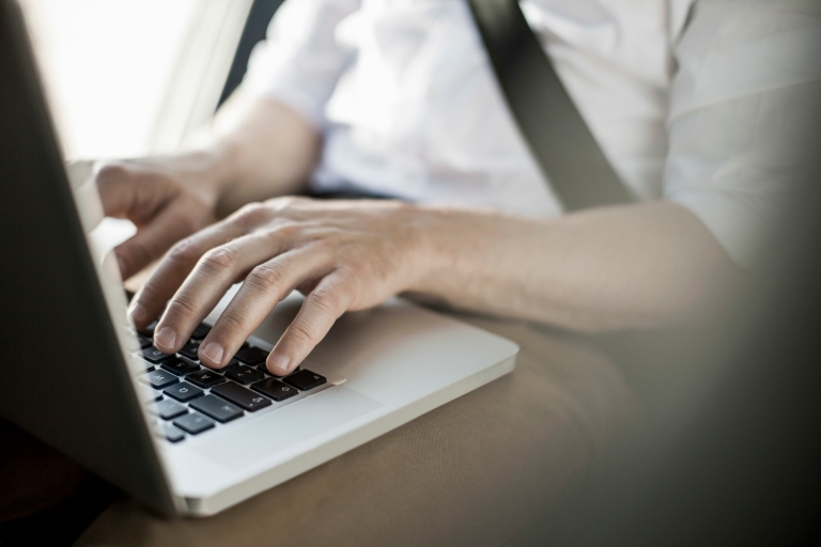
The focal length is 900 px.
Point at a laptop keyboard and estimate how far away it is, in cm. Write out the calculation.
Location: (208, 388)
Edge pixels: (140, 386), (324, 384)
Span in the image = √((324 − 140)² + (386 − 384)²) = 184 px
Real span ≈ 8.9 cm
Depth = focal length × real span / span in the image = 900 × 8.9 / 184 = 43.5 cm
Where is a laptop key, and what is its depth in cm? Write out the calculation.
Location: (241, 396)
Edge pixels: (215, 387), (269, 405)
Span in the image = √((269 − 215)² + (405 − 387)²) = 57 px
Real span ≈ 2.7 cm
Depth = focal length × real span / span in the image = 900 × 2.7 / 57 = 42.6 cm
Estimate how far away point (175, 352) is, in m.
0.46
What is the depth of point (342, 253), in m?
0.51
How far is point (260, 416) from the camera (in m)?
0.42
